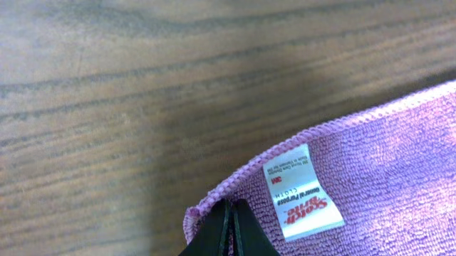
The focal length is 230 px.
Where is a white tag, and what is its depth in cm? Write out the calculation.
Position in the image: (309, 215)
Edge pixels: (280, 155), (315, 232)
Size in pixels = sqrt((315 - 280)^2 + (232 - 155)^2) = 85 px
True size ≈ 3.6 cm
Depth = focal length * true size / size in pixels = 230 * 3.6 / 85 = 9.7 cm
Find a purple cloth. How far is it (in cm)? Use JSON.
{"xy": [383, 149], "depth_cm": 9.7}
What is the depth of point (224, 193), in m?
0.096
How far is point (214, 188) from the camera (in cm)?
9.8
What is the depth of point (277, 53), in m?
0.107
